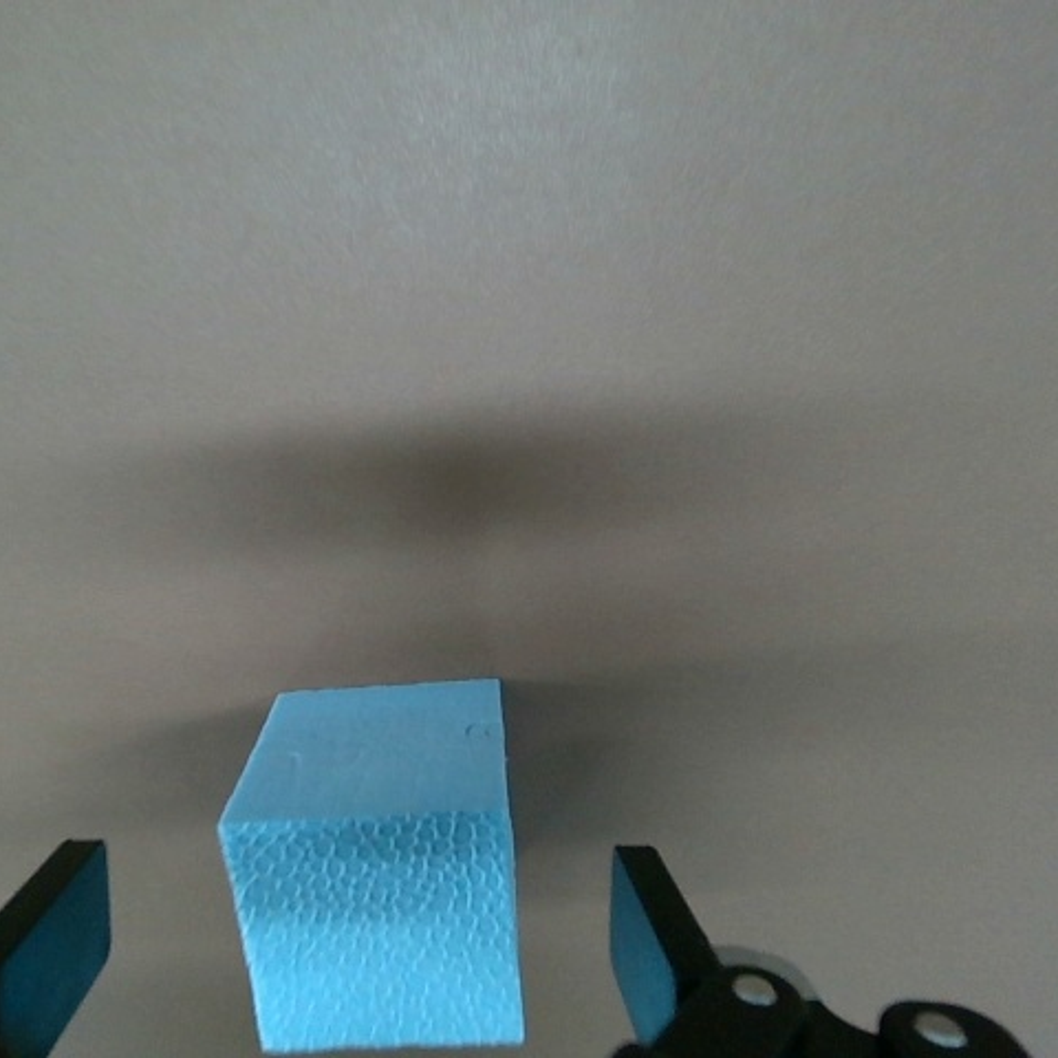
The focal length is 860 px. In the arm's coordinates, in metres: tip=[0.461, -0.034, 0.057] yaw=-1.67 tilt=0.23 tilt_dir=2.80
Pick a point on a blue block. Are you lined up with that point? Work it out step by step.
Blue block: at (362, 827)
Going straight down, the gripper lands at: (363, 861)
Error right in the picture: about 0.001 m
Error up in the picture: about 0.012 m
Picture right, in the arm's axes = (cos(yaw), sin(yaw)) = (cos(-1.67), sin(-1.67)) = (-0.099, -0.995)
Picture up, in the arm's axes = (-sin(yaw), cos(yaw)) = (0.995, -0.099)
Move = error right * picture right + error up * picture up = 0.001 * (-0.099, -0.995) + 0.012 * (0.995, -0.099) = (0.012, -0.002) m
New position = tip + move = (0.461, -0.034) + (0.012, -0.002) = (0.473, -0.036) m
Length of the move = sqrt(0.012^2 + (-0.002)^2) = 0.012 m
Lined up (within 0.02 m)? 0.012 < 0.02, so yes
